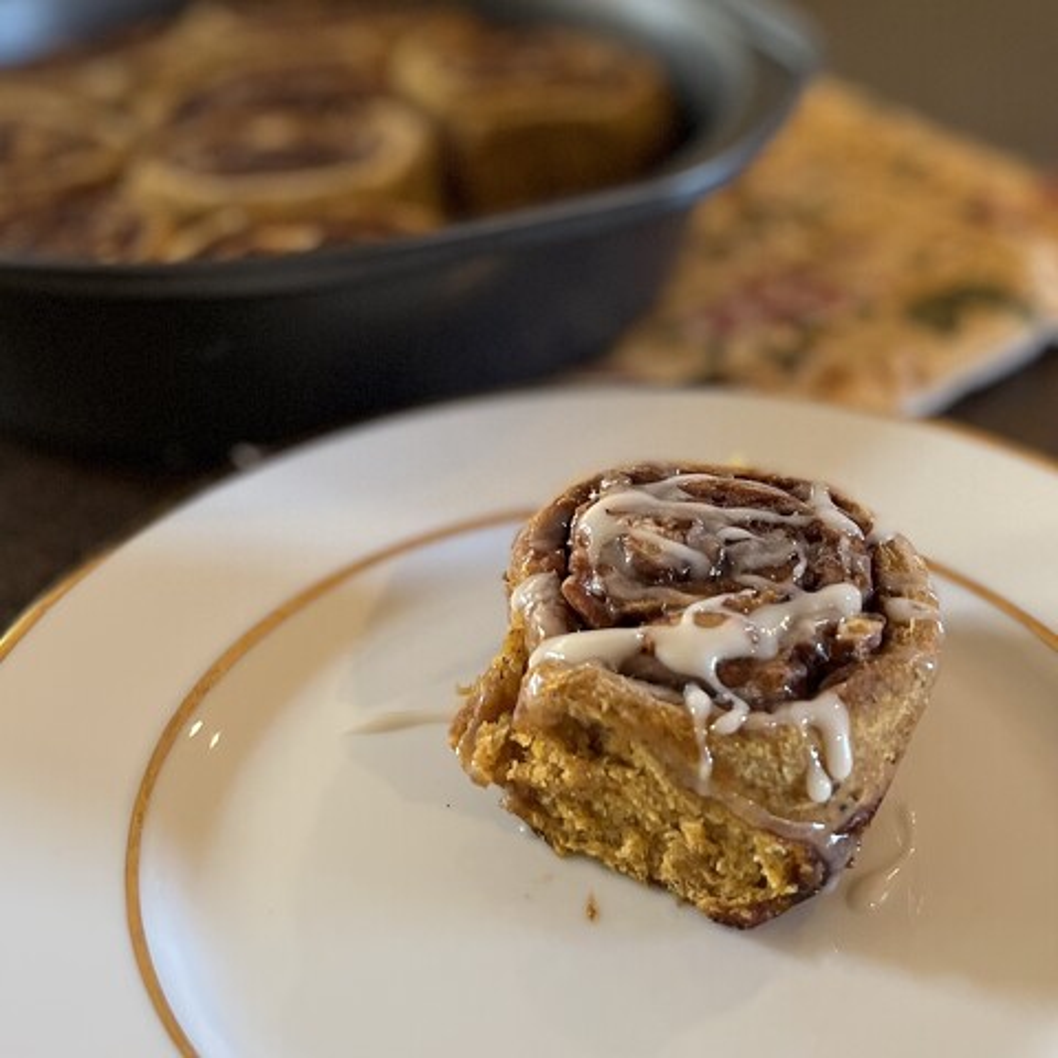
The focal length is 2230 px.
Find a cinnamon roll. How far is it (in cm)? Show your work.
Pixel: (706, 679)
Edges: (463, 763), (935, 600)
Apparent span = √((935 − 463)² + (763 − 600)²) = 499 px
Physical span ≈ 7.5 cm
Depth = focal length × physical span ÷ apparent span = 2230 × 7.5 ÷ 499 = 33.5 cm
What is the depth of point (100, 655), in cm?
36.8
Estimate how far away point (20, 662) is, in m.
0.363
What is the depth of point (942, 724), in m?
0.367
